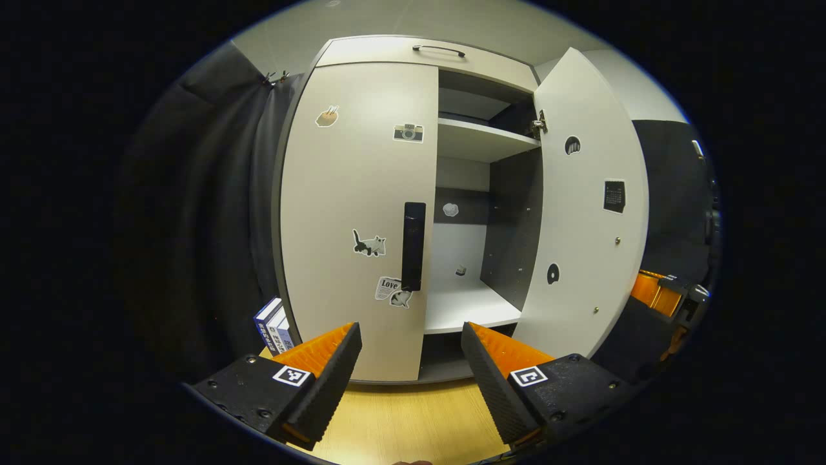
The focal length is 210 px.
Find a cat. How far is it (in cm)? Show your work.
Location: (368, 243)
Edges: (354, 241), (385, 250)
Span in the image = √((385 - 354)² + (250 - 241)²) = 32 px
True span ≈ 4.8 cm
Depth = focal length · true span / span in the image = 210 · 4.8 / 32 = 31.5 cm
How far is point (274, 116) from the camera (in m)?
0.555
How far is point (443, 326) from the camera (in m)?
0.373
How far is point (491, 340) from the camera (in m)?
0.108
